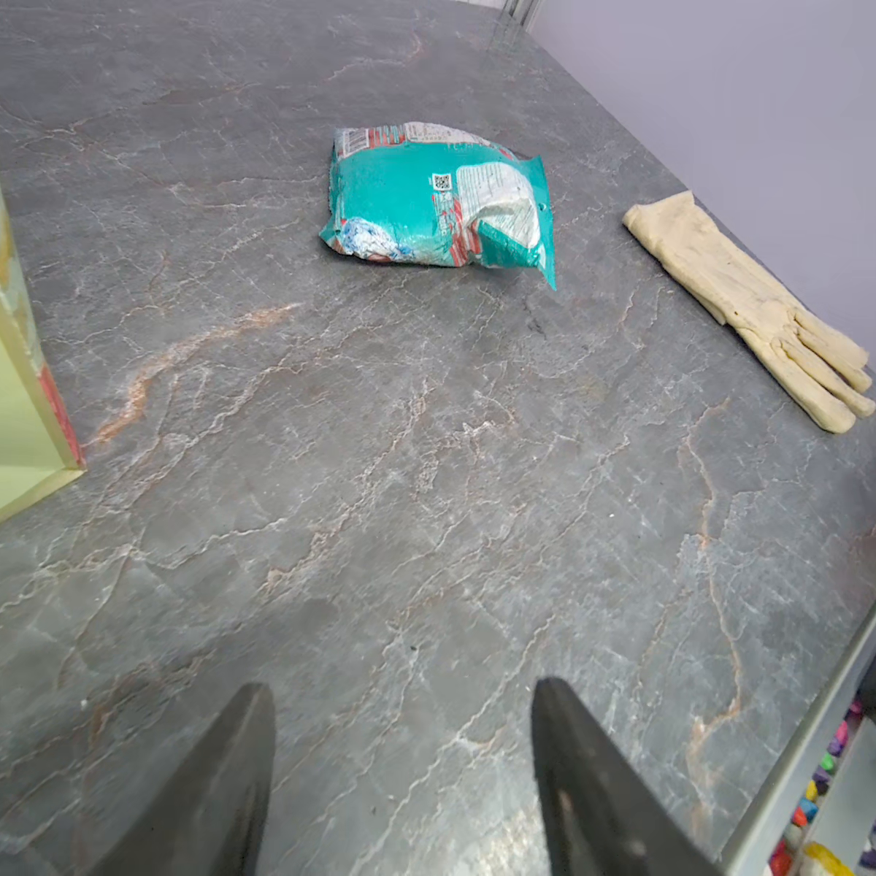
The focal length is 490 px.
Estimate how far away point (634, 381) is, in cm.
33.8
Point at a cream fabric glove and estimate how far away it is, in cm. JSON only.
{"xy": [796, 344], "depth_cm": 42.3}
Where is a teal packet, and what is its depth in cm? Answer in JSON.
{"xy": [436, 196], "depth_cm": 30.6}
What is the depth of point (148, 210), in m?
0.276
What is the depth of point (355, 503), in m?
0.225
